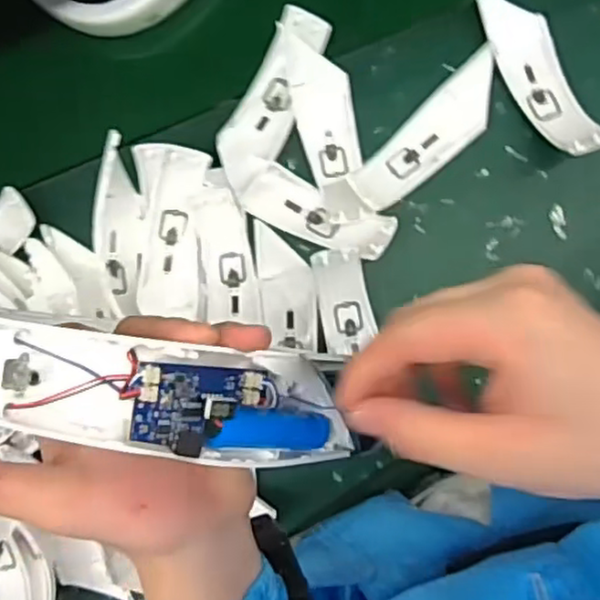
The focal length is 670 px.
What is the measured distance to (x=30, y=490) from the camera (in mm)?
230

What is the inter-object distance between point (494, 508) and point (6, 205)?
480mm

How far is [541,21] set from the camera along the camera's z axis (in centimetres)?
61.5

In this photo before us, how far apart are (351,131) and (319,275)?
0.138 meters

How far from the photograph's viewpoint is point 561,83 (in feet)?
2.031

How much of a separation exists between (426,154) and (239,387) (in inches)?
15.75

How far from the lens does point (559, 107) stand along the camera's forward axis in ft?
2.028

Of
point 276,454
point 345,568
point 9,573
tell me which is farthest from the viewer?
point 9,573

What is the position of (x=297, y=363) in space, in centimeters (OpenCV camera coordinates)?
(-0.1, 2.9, 30.9)

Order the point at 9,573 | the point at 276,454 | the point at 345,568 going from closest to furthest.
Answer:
the point at 276,454, the point at 345,568, the point at 9,573

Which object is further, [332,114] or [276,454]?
[332,114]

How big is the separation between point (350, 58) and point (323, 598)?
0.475 m

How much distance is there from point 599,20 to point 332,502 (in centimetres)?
50.8

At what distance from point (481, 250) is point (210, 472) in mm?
420

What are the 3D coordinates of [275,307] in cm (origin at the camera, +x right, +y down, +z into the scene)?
(-2.2, 0.7, 61.0)

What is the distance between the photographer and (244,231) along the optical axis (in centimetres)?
59.7

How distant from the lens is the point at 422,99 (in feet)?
2.050

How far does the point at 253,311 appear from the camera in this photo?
59.8 cm

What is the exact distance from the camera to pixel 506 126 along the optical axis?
0.622 m

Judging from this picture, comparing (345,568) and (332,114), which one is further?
(332,114)

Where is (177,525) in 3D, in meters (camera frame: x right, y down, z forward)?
(-0.046, 0.084, 0.250)

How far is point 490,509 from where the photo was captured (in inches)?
17.17

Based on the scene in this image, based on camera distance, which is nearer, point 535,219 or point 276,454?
point 276,454
